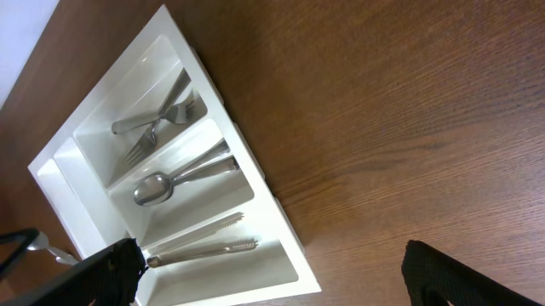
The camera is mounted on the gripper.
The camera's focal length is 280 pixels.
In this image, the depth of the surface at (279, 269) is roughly 325 mm.
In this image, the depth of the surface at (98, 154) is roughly 419 mm.
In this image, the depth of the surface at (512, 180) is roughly 233 mm.
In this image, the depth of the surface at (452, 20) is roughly 222 mm.
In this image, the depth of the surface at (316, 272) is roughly 344 mm.
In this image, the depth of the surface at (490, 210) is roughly 246 mm.
